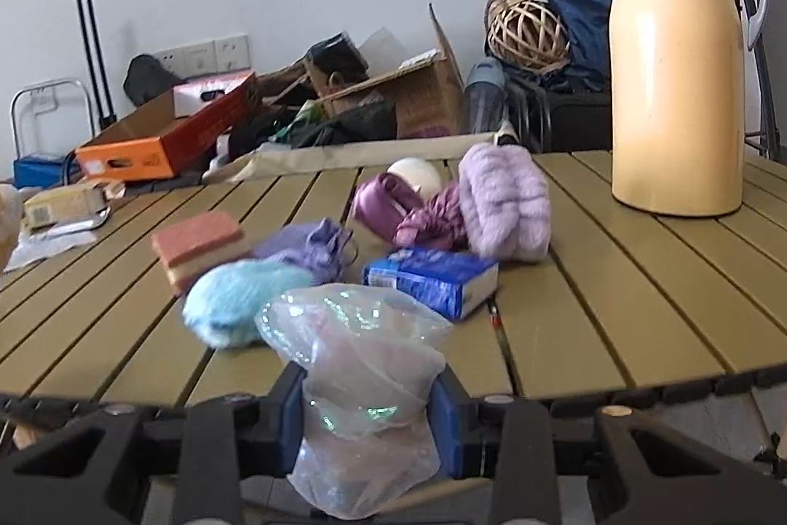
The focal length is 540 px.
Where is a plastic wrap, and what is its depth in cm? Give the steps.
Position in the image: (368, 357)
Edge pixels: (346, 285), (389, 500)
Apparent span = sqrt((389 - 346)^2 + (500 - 285)^2) = 219 px
Real span ≈ 5.8 cm
Distance from the camera = focal length * real span / apparent span = 540 * 5.8 / 219 = 14.3 cm
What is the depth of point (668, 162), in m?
0.44
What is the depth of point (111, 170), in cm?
87.9
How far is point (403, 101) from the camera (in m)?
0.90
